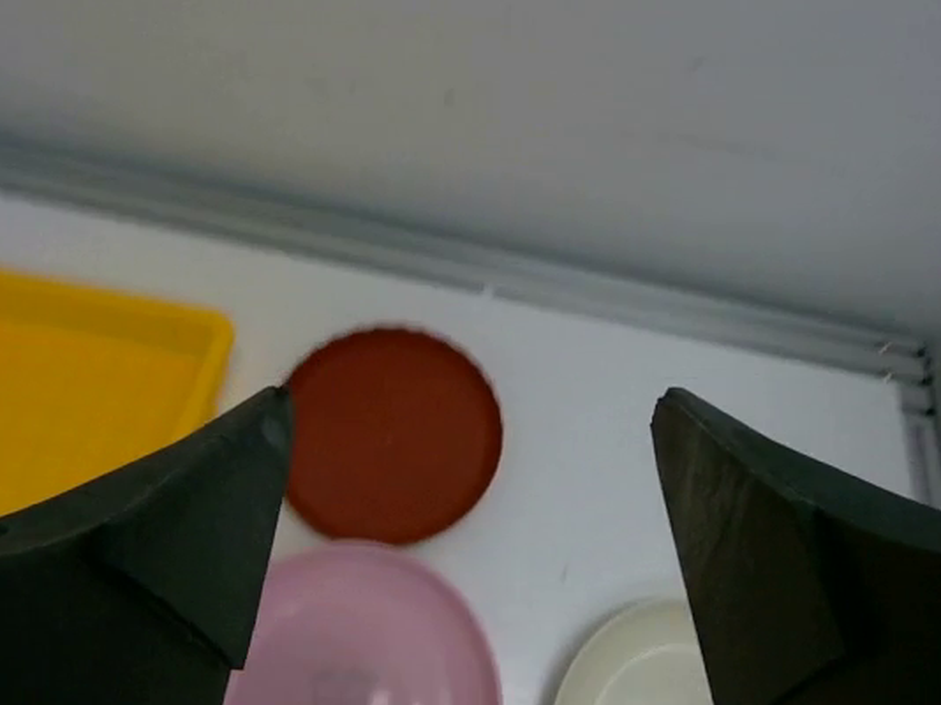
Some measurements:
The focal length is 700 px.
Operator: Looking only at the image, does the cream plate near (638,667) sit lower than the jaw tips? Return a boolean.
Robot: True.
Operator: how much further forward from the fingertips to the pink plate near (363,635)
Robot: The fingertips would come level with the pink plate near (363,635) after a forward move of 5.1 cm.
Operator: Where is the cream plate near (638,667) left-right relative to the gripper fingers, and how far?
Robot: The lateral move that lines the hand up with the cream plate near (638,667) is 10.5 cm to the right.
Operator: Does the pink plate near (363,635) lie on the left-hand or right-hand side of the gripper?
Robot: The side of the gripper that the pink plate near (363,635) is on is the left.
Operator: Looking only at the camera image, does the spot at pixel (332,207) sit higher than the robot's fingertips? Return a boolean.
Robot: True.
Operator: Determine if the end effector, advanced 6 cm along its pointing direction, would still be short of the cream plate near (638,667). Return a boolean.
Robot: false
